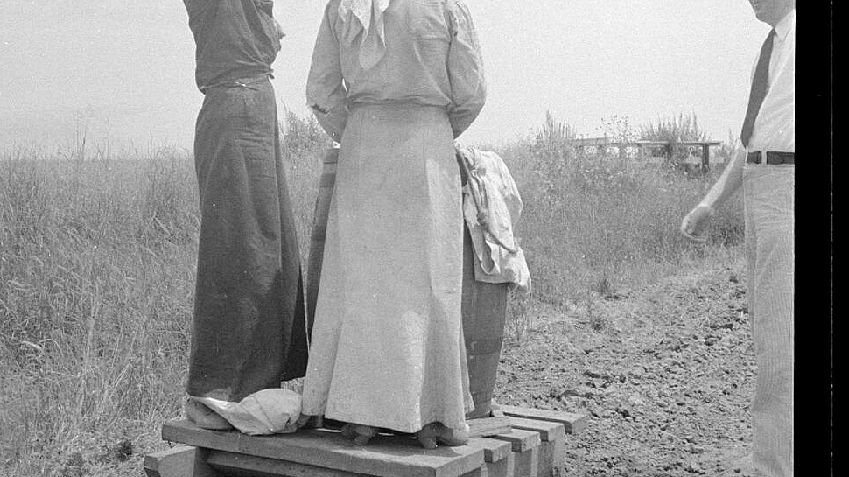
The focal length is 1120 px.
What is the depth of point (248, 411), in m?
3.795
